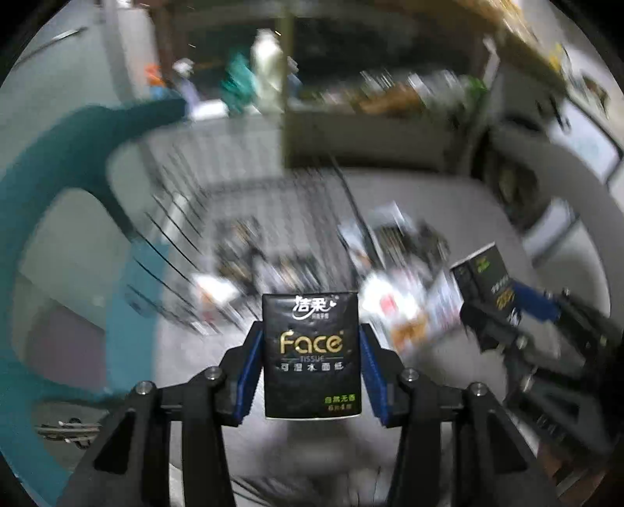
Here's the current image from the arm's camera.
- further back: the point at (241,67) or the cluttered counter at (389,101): the cluttered counter at (389,101)
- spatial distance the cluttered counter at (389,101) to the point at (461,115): 0.32 m
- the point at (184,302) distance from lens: 0.29 m
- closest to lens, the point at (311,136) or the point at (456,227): the point at (456,227)
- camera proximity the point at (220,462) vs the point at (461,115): the point at (220,462)
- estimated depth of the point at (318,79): 0.73 m
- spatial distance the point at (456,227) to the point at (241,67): 0.81 m
